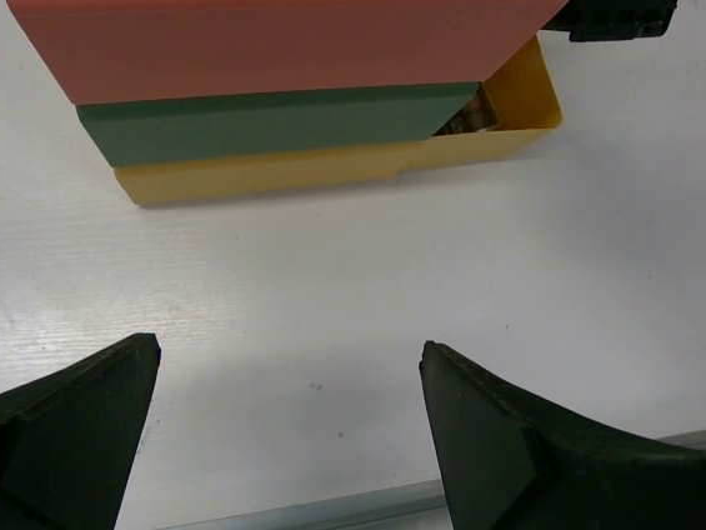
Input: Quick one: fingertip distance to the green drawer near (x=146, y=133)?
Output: 0.146 metres
